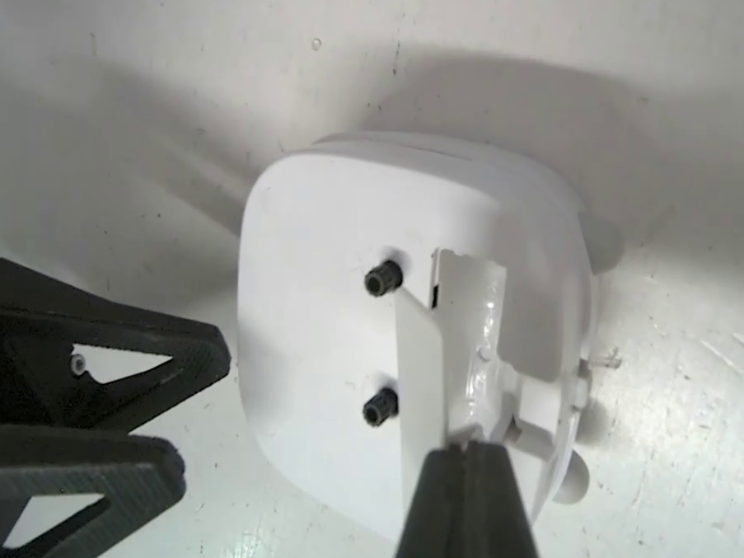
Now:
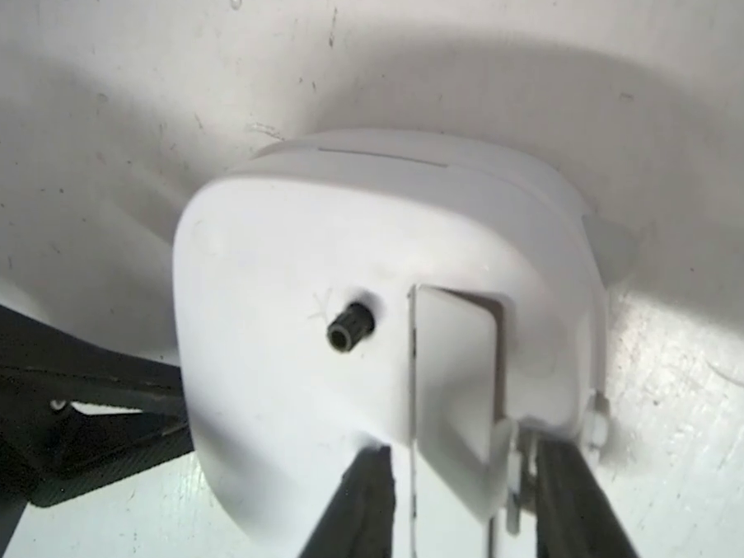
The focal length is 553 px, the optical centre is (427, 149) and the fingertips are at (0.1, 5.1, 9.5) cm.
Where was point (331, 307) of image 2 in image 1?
[369, 262]
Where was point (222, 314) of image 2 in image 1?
[279, 266]
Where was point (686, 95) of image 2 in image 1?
[693, 94]
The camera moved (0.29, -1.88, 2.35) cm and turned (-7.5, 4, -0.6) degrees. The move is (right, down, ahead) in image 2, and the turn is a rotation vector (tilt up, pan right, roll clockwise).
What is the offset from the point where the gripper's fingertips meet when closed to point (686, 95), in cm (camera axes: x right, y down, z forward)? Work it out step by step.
Match in image 1: (693, 94)
Lens distortion: small
With the camera's turn undone = (693, 94) rotated by (7.5, -4, 0.6) degrees = (653, 25)
Disparity in y = 25 − 95 = -70 px
Pixels from centre = 25 − 149 = -124 px
Depth = (focal length × move down − pixels from centre × move ahead) / disparity = (553 × (-1.88) − (-124) × 2.35) / (-70) = (-1039.64 − (-291.4)) / (-70) = -748.24 / (-70) = 10.7 cm
Right of the camera = (x − centre x) × depth / focal length = (686 − 427) × 10.7 / 553 = 5.0 cm
Down from the camera = (y − centre y) × depth / focal length = (95 − 149) × 10.7 / 553 = -1.0 cm
Offset = (right, down, depth) − fingertips = (5.0, -1.0, 10.7) − (0.1, 5.1, 9.5) = (4.9, -6.1, 1.2) cm
Between the fingers? no
